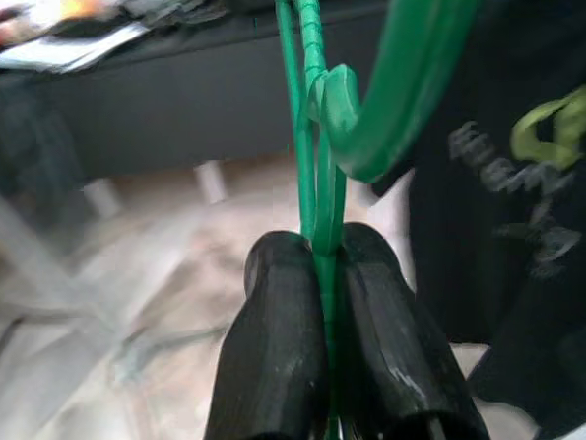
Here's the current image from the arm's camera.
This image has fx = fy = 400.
Using depth, how far is the spot at pixel (219, 281) from the spot at pixel (39, 30)? Tell me briefly.
Approximately 84.1 cm.
Using depth, how far is the spot at pixel (556, 193) from the spot at pixel (367, 368)? Tell me briefly.
Approximately 41.1 cm.
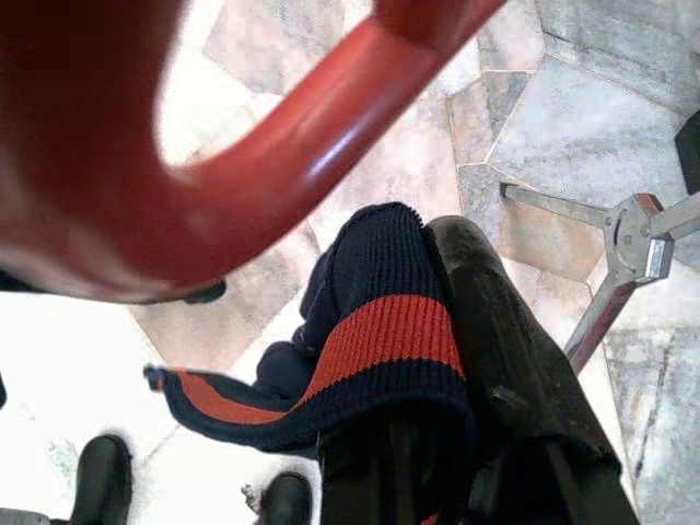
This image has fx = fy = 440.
Using depth, how far is the spot at pixel (581, 72) from the spot at pixel (123, 490)? Tell me briefly.
Approximately 106.0 cm.
Using depth, how far is the spot at pixel (523, 308) from the spot at pixel (621, 440)? Tell me briefly.
Approximately 78.4 cm.
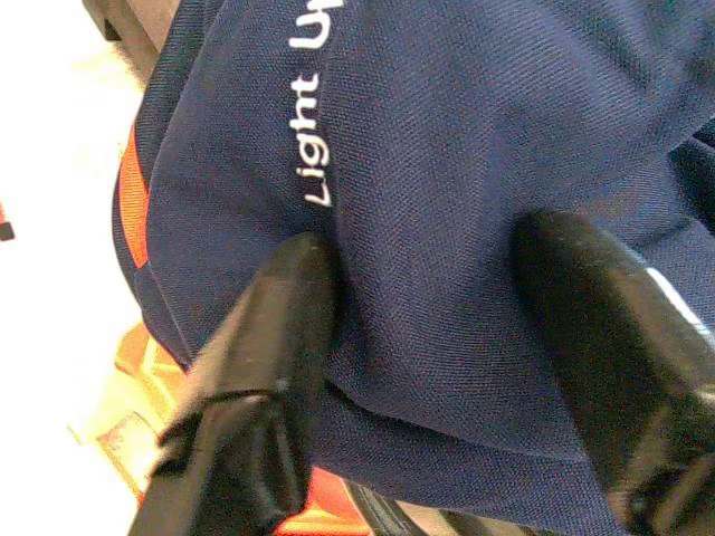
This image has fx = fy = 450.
Using depth, how far is the spot at pixel (495, 479) from the spot at pixel (175, 170)? Tell me briefly.
Approximately 10.6 cm.
Using depth, how far is the spot at pixel (640, 468) from the shirt at (447, 158)? Tell me briefly.
Approximately 5.6 cm.
